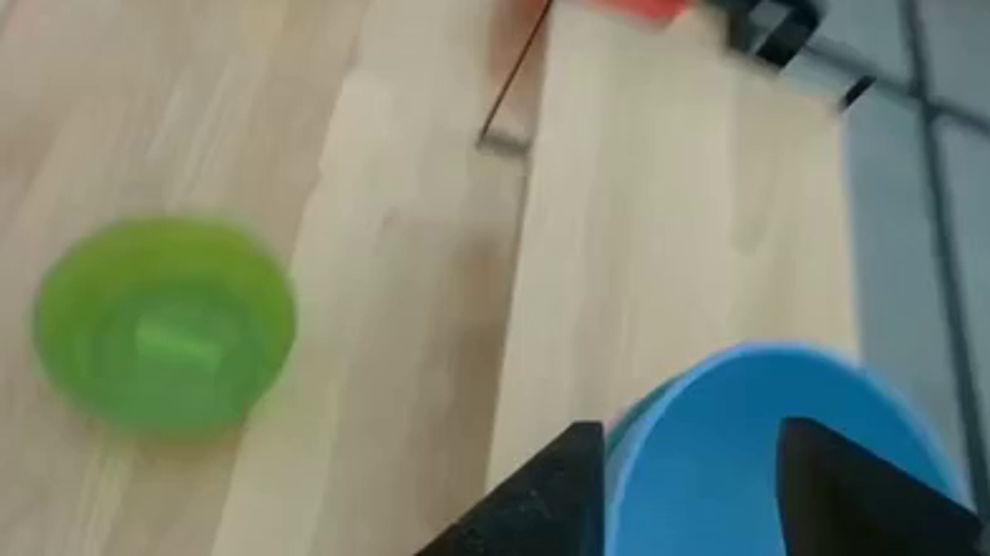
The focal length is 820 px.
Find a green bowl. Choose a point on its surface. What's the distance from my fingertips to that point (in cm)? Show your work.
Where the fingertips would meet: at (682, 456), depth ≈ 10.9 cm
Green bowl: at (165, 310), depth ≈ 44.5 cm
Forward = object depth − fingertip depth = 44.5 − 10.9 = 33.6 cm
Right of the fingertips ≈ -24.9 cm
Down from the fingertips ≈ -2.2 cm
Straight-line distance = √(forward² + right² + down²) = √(33.6² + (-24.9)² + (-2.2)²) = 41.9 cm
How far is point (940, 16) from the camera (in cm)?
255.0
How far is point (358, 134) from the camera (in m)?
0.54
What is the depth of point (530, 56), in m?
0.63
